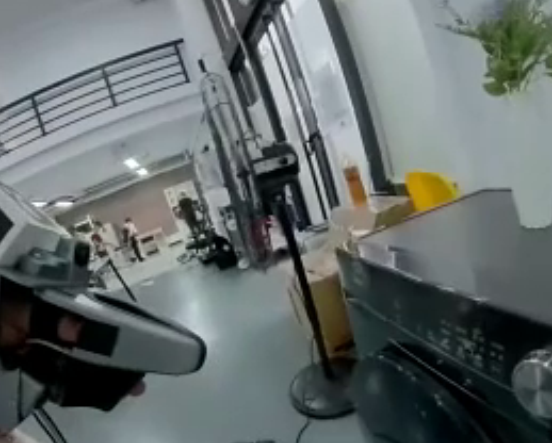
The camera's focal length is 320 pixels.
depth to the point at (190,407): 155 cm
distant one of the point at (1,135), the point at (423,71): The point at (1,135)
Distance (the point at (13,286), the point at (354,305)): 62 cm
